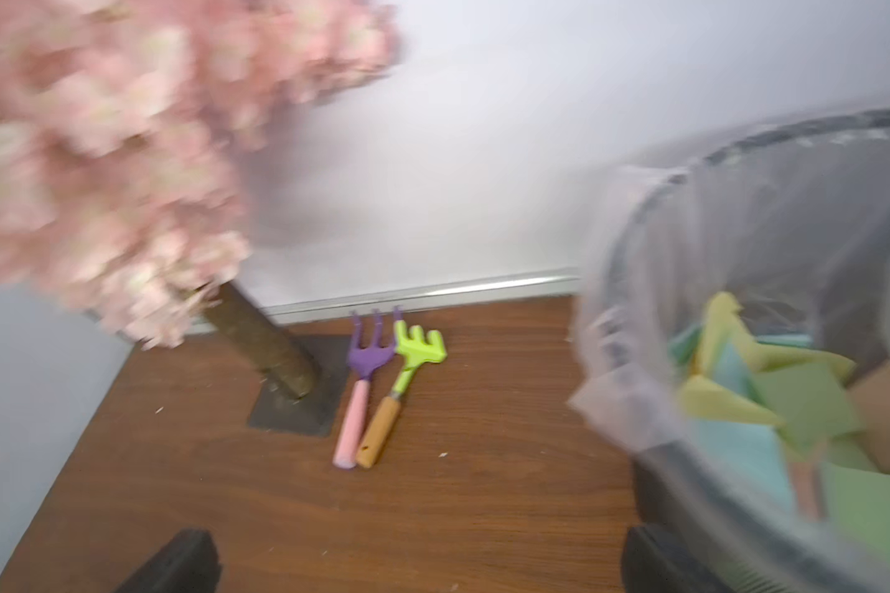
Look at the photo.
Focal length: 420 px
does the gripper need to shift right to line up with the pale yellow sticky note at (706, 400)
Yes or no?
Yes.

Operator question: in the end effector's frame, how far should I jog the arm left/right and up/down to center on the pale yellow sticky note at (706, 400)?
Right by 0.21 metres / down by 0.10 metres.

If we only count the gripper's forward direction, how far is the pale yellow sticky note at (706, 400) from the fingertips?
0.17 metres.

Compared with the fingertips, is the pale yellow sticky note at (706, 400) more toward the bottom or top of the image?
Top.

